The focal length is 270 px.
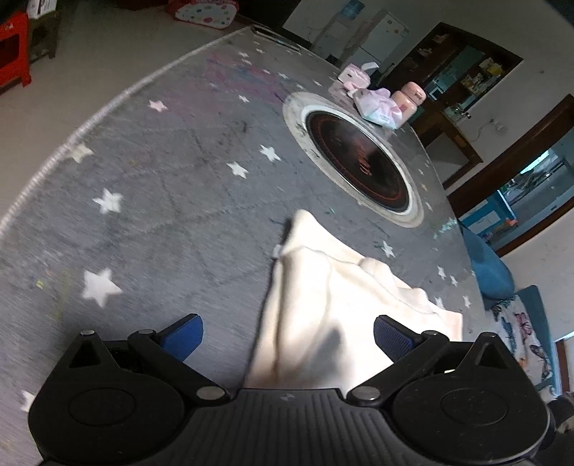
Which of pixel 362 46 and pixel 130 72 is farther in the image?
pixel 362 46

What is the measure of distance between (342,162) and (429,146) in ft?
9.746

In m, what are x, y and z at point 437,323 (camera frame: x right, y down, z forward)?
(0.173, 0.082, 0.267)

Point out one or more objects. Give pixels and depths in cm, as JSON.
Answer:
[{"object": "pink packet", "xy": [379, 108], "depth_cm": 53.6}, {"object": "round black cooktop", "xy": [359, 161], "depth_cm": 41.8}, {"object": "pink jar", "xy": [409, 100], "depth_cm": 59.6}]

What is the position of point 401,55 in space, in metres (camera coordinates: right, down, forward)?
(1.920, -3.331, 3.298)

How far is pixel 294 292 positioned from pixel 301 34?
15.463ft

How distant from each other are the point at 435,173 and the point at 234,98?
2.120ft

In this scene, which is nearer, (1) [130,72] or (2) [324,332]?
(2) [324,332]

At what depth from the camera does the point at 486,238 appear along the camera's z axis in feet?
9.575

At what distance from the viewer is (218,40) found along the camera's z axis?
0.424 m

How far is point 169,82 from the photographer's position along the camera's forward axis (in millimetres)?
265

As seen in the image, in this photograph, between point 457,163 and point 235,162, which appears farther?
point 457,163

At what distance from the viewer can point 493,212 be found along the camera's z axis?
98.81 inches

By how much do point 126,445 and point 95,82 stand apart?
352 mm

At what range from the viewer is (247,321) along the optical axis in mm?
177

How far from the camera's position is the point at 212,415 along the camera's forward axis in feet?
0.167

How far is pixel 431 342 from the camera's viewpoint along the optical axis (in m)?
0.082

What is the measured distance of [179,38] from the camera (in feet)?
1.167
